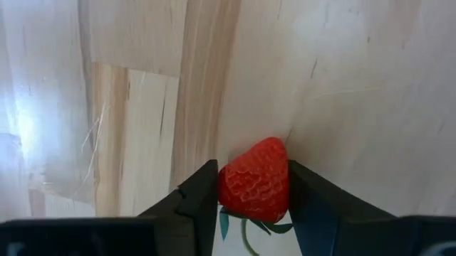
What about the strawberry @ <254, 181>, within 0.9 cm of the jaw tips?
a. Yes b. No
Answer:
b
